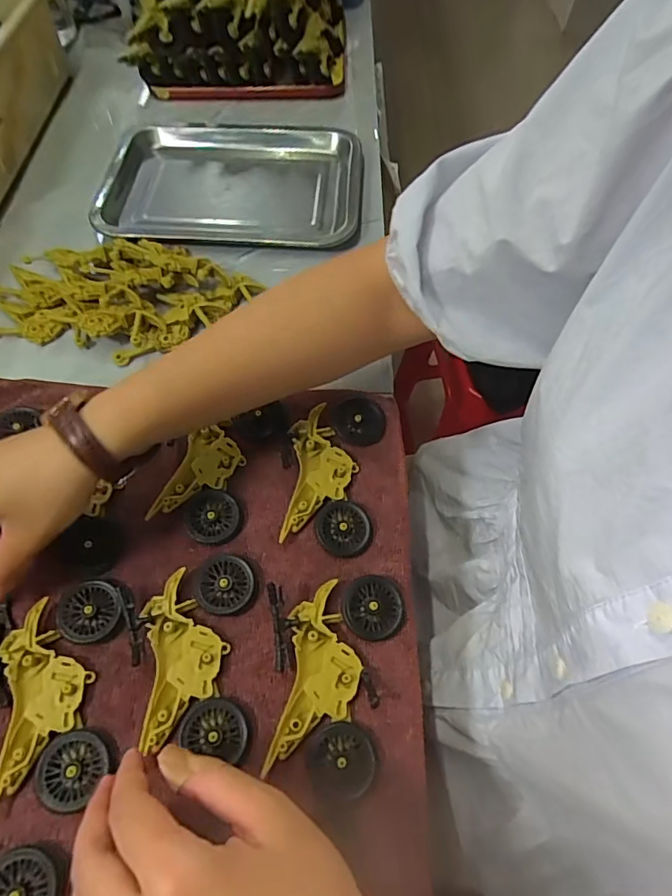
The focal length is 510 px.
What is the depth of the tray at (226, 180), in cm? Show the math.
Endpoints: (104, 178), (363, 190)
Actual span ≈ 26.3 cm
Apparent span = √((363 - 104)² + (190 - 178)²) = 259 px
Depth = focal length · actual span / apparent span = 510 · 26.3 / 259 = 51.8 cm
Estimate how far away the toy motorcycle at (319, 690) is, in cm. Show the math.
Endpoints: (336, 579), (262, 778)
Actual span ≈ 12.1 cm
Apparent span = √((336 - 262)² + (778 - 579)²) = 212 px
Depth = focal length · actual span / apparent span = 510 · 12.1 / 212 = 29.1 cm
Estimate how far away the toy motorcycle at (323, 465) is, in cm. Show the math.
Endpoints: (314, 406), (301, 530)
Actual span ≈ 8.8 cm
Apparent span = √((314 - 301)² + (530 - 406)²) = 125 px
Depth = focal length · actual span / apparent span = 510 · 8.8 / 125 = 35.9 cm
